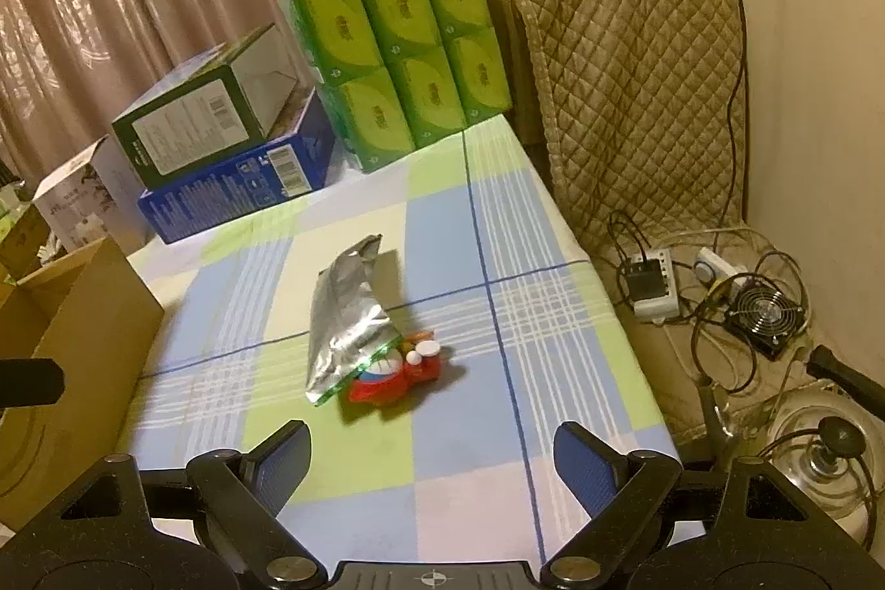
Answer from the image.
Imagine wiping the image blank with a sideways stroke beginning at the left border. Does the quilted cover at (633, 43) vanish ahead of the centre point?
=> No.
Which has fewer pixel columns between it and the image's left edge: the toy at (410, 363) or the small fan at (763, 317)?
=> The toy.
If one arm comes in from the left edge of the photo and another from the right, which arm is farther from the quilted cover at (633, 43), right or left?
=> Left.
If the toy at (410, 363) were set centered on the quilted cover at (633, 43), would some of the quilted cover at (633, 43) still show around it when seen from above?
=> Yes.
To retreat from the small fan at (763, 317), should a gripper at the image's centre head left or right in the picture?
=> Left.
